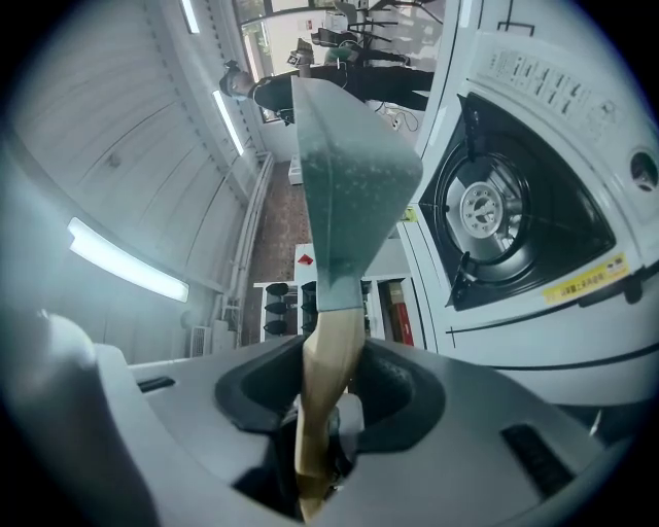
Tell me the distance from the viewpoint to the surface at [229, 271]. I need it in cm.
246.9 centimeters
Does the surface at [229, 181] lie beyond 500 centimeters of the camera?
no
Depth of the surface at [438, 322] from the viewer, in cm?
34.5 centimeters
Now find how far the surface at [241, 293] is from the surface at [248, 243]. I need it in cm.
88.8 centimeters
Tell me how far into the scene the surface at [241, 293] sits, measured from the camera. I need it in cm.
214.9 centimeters
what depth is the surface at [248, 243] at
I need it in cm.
251.1 centimeters
